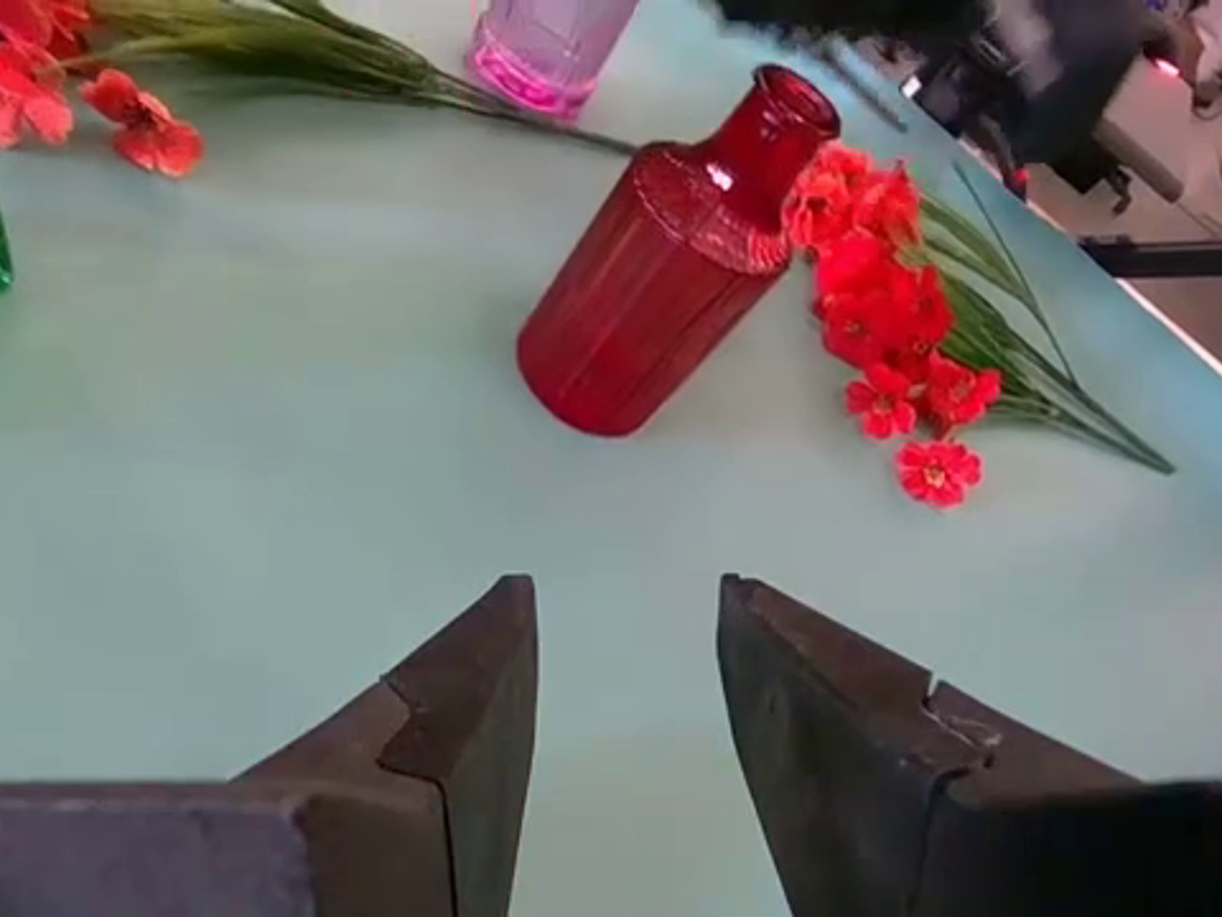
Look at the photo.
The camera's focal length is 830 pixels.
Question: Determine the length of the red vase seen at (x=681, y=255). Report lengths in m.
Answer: 0.129 m

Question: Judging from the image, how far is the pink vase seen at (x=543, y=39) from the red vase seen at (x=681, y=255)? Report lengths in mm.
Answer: 196 mm

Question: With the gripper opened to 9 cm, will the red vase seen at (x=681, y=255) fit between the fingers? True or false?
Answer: true

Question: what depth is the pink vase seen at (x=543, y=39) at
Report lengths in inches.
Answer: 14.8 in

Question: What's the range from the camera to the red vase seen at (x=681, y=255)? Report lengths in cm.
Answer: 24.0 cm

